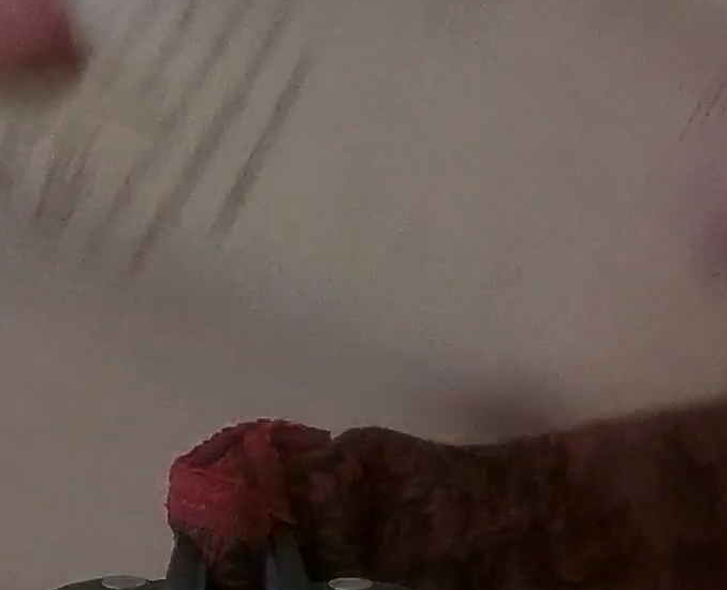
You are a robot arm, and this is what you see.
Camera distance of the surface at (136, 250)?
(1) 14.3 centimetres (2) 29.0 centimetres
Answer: (2) 29.0 centimetres
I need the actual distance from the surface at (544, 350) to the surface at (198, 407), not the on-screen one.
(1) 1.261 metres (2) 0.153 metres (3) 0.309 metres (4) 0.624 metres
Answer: (2) 0.153 metres
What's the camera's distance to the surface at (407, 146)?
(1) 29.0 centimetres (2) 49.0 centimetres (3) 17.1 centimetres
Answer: (1) 29.0 centimetres
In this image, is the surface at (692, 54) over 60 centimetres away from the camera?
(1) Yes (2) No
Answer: (2) No
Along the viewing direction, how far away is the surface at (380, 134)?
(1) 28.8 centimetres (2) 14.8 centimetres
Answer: (1) 28.8 centimetres
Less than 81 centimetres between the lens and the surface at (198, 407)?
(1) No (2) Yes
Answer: (2) Yes
